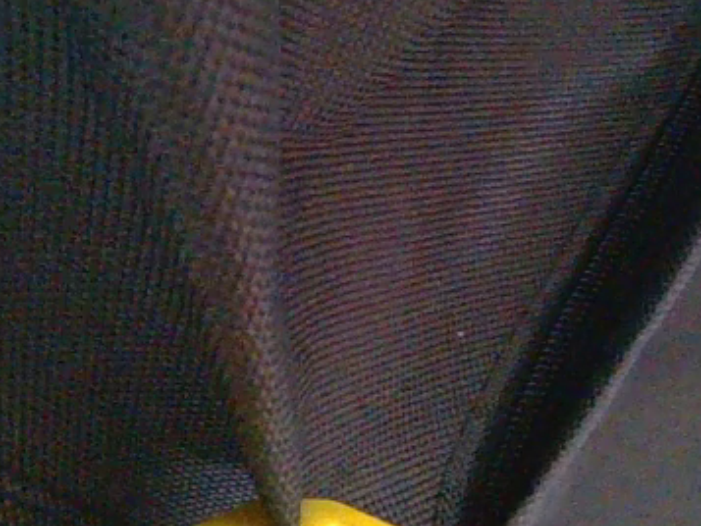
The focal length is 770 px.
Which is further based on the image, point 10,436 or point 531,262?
point 531,262

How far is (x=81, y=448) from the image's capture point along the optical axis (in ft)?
0.293

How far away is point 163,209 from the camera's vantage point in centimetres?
8.3

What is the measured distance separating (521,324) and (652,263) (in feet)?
0.104

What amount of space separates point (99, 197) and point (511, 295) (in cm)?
7.9

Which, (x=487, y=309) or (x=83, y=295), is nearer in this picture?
(x=83, y=295)

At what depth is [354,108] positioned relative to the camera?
110mm

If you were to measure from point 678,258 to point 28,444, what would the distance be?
12.1cm

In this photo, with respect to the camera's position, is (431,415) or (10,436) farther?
(431,415)

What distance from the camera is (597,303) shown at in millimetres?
149

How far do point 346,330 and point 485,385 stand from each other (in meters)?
0.034

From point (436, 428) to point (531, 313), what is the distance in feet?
0.093

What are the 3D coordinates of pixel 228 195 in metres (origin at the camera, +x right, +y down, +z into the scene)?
(-0.013, -0.007, 0.080)

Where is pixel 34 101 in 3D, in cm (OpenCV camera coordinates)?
(-3.3, -1.7, 7.9)

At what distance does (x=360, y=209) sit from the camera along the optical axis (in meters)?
0.113

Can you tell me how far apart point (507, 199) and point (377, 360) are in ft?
0.119

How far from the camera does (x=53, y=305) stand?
0.086m

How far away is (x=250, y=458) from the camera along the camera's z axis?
0.280 feet

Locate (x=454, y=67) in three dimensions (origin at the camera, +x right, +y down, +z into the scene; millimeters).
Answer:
(16, -30, 121)

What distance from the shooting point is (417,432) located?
0.414 ft

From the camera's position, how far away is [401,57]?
4.50 inches
